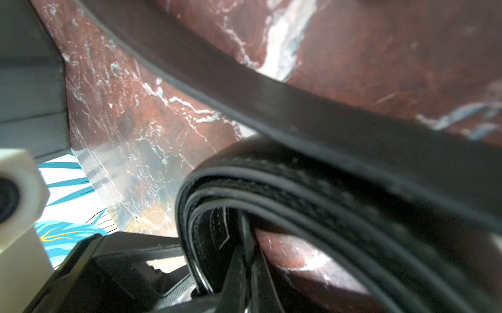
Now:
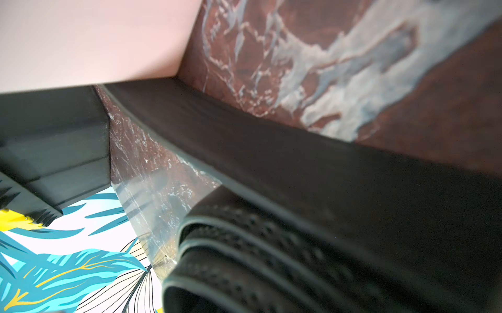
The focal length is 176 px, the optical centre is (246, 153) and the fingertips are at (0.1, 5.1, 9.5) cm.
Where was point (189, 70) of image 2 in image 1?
out of view
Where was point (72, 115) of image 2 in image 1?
[13, 49]
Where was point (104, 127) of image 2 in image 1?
[58, 71]
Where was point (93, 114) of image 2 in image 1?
[43, 52]
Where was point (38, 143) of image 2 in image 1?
out of view
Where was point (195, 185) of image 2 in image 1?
[166, 118]
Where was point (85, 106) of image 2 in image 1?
[31, 40]
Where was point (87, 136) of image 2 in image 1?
[37, 79]
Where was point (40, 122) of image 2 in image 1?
out of view
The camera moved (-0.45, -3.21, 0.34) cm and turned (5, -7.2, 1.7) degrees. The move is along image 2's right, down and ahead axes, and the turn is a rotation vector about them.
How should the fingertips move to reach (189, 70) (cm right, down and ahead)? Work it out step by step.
Match in image 1: out of view, so can't triangulate
Estimated depth ≈ 8.9 cm
Right of the camera ≈ -2.9 cm
Down from the camera ≈ -3.9 cm
From the fingertips = (right, down, depth) − fingertips = (-2.9, -3.9, 8.9) − (0.1, 5.1, 9.5) = (-3.0, -9.0, -0.6) cm
Between the fingers? no
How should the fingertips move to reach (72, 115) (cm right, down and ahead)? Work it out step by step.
Match in image 1: (13, 49)
Lens distortion: small, but non-square pixels can throw off triangulation
Estimated depth ≈ 20.7 cm
Right of the camera ≈ -20.6 cm
Down from the camera ≈ -4.2 cm
From the fingertips = (right, down, depth) − fingertips = (-20.6, -4.2, 20.7) − (0.1, 5.1, 9.5) = (-20.7, -9.3, 11.2) cm
Between the fingers? no
